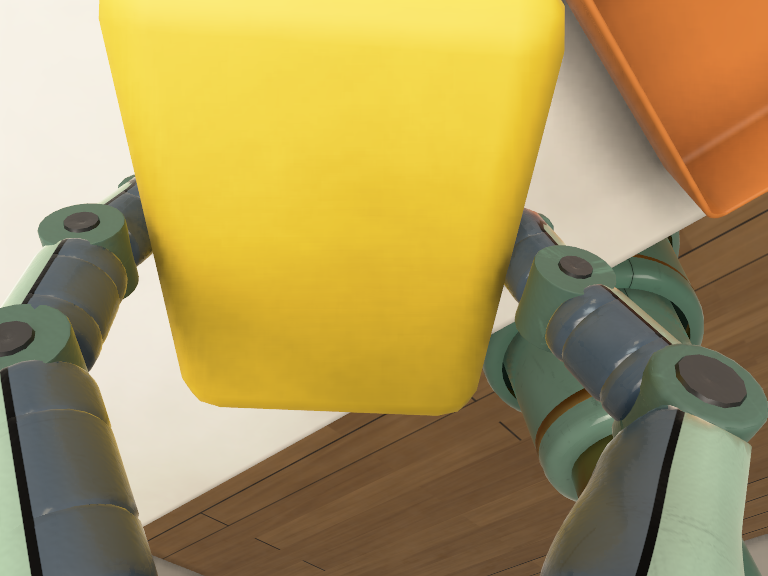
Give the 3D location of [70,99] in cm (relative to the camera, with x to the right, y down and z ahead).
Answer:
(-16.5, -9.9, 29.1)

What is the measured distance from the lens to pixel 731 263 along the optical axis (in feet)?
4.355

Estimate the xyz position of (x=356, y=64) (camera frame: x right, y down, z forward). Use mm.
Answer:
(-3, -25, 61)

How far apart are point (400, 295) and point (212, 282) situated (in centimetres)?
2.7

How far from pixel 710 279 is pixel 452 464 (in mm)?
967

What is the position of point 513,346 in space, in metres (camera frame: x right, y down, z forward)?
(0.135, 0.061, 0.577)

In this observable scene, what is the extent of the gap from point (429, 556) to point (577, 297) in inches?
97.06

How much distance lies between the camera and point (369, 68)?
6.1 centimetres

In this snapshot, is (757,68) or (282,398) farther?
(757,68)

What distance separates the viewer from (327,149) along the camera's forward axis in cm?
6.7

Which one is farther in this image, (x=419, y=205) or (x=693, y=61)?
(x=693, y=61)

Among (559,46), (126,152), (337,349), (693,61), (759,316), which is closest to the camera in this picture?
(559,46)

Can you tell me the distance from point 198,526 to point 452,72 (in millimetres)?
2305

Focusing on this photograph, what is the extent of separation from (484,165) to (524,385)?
1.662ft

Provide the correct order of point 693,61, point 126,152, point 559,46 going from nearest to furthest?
1. point 559,46
2. point 693,61
3. point 126,152

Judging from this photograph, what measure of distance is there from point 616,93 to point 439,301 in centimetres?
26.7

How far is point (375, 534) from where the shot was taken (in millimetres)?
2140

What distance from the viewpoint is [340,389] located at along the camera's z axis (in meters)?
0.095

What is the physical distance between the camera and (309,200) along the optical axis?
72 mm

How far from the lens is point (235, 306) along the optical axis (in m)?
0.083

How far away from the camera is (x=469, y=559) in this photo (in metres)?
2.301

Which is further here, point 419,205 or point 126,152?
point 126,152

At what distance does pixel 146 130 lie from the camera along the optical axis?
6.7 cm
